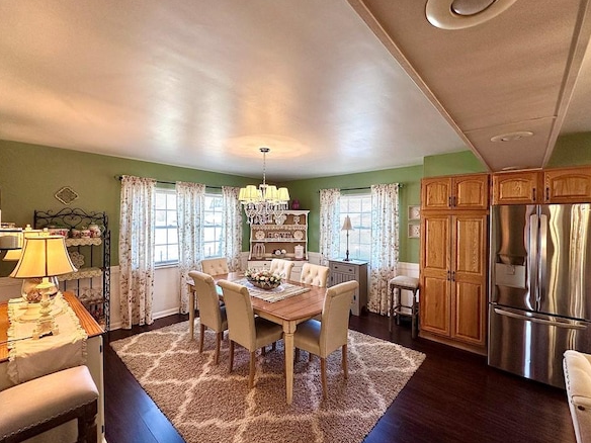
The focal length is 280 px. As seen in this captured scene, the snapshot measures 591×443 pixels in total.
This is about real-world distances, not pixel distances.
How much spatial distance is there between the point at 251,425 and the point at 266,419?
5.1 inches

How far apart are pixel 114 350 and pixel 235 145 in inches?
115

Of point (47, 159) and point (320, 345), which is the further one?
point (47, 159)

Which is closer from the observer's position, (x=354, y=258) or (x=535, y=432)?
(x=535, y=432)

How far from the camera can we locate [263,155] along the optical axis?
12.5ft

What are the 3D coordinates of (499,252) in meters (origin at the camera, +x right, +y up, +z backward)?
(2.22, -0.33, -2.94)

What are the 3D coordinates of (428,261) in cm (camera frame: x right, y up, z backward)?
(179, -53, -364)

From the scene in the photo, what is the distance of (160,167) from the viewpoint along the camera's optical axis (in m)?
4.58

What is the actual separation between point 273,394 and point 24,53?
300cm

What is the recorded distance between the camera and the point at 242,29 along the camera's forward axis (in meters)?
1.29

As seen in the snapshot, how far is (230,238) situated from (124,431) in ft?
11.6

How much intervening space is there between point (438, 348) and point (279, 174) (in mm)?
3974

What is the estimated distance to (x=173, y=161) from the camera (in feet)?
14.4

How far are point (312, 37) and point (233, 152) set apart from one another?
2.52 metres

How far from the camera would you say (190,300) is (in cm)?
370

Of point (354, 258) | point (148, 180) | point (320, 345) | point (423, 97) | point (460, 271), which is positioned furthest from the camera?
point (354, 258)

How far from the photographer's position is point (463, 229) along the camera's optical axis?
3335 mm

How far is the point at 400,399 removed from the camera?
2.49 m

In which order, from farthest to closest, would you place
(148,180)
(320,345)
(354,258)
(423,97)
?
(354,258) → (148,180) → (320,345) → (423,97)

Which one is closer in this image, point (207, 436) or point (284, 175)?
point (207, 436)

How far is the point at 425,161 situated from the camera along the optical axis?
12.6ft

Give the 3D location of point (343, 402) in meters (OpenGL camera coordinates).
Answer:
(0.43, -1.61, -2.45)

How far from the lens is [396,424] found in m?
2.19
